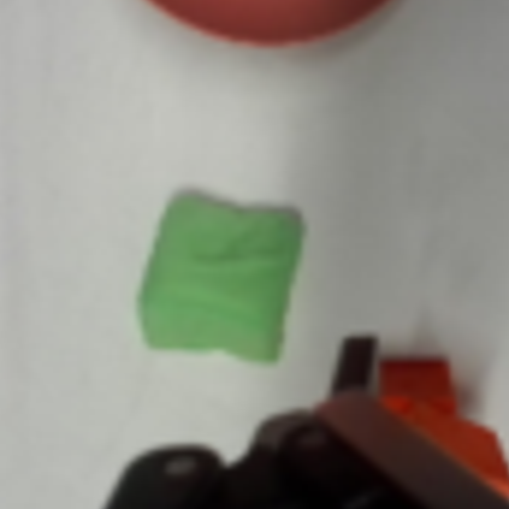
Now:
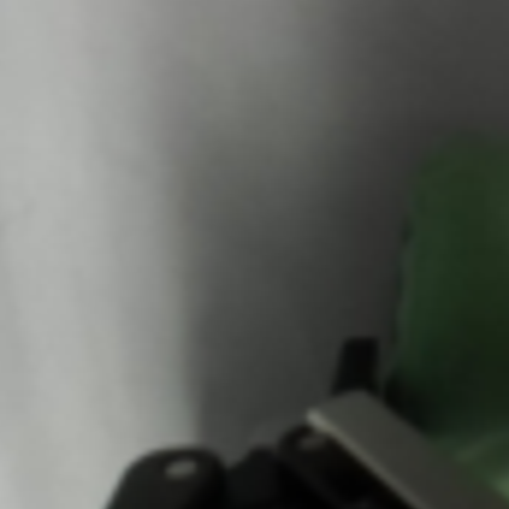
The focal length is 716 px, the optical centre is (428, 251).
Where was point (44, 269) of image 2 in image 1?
[16, 222]
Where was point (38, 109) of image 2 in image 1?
[21, 161]
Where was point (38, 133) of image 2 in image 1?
[20, 170]
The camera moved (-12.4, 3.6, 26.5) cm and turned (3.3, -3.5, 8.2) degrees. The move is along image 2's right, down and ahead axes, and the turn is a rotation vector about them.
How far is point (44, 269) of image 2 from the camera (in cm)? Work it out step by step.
Same point in image 1: (16, 222)
Lens distortion: small
Corrected for the turn = (16, 222) rotated by (-3.3, 3.5, -8.2) degrees = (75, 318)
Shift in y = 318 - 269 = 49 px
Pixels from centre = 318 - 251 = 67 px
Depth = (focal length * move down - pixels from centre * move ahead) / shift = (716 * 3.6 - 67 * 26.5) / 49 = (2577.6 - 1775.5) / 49 = 802.1 / 49 = 16.4 cm
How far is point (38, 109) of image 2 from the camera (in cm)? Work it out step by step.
Same point in image 1: (21, 161)
Lens distortion: small
Corrected for the turn = (21, 161) rotated by (-3.3, 3.5, -8.2) degrees = (73, 258)
Shift in y = 258 - 109 = 149 px
Pixels from centre = 258 - 251 = 7 px
Depth = (focal length * move down - pixels from centre * move ahead) / shift = (716 * 3.6 - 7 * 26.5) / 149 = (2577.6 - 185.5) / 149 = 2392.1 / 149 = 16.1 cm
